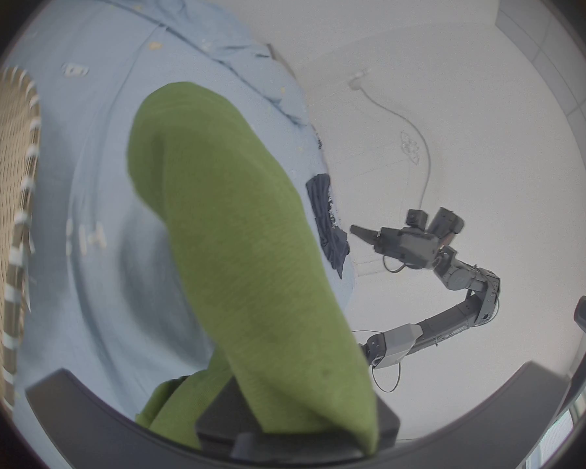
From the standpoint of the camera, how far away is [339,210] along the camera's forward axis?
1.060 meters

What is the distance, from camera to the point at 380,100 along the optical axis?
2.838 ft

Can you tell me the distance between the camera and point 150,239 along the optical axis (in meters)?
0.160

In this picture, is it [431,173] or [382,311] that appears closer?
[431,173]

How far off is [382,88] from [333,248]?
116.4cm

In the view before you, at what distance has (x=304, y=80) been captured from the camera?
1.187m

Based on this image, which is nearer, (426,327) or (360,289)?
(426,327)

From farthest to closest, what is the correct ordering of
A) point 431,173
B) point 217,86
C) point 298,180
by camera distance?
point 431,173
point 298,180
point 217,86

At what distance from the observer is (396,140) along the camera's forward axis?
2.794ft

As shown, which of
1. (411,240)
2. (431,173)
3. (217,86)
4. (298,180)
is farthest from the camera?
(431,173)

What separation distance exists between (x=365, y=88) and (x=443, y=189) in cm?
86.6

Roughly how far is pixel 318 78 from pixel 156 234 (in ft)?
5.387

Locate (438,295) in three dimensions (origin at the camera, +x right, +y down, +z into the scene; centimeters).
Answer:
(87.8, 36.9, 78.4)

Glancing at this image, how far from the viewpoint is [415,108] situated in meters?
0.767

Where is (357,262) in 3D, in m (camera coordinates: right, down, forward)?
(0.407, 0.179, 1.019)

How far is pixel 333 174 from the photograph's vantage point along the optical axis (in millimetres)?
1064

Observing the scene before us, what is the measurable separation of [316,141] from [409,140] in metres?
0.595

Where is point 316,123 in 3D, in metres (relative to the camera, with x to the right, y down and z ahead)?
(0.171, -0.811, 1.098)

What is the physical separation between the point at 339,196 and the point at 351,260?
1.376 ft

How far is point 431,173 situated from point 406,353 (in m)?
0.952

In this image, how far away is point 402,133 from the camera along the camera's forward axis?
2.717ft

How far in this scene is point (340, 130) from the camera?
1017mm

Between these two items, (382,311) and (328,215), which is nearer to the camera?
(328,215)
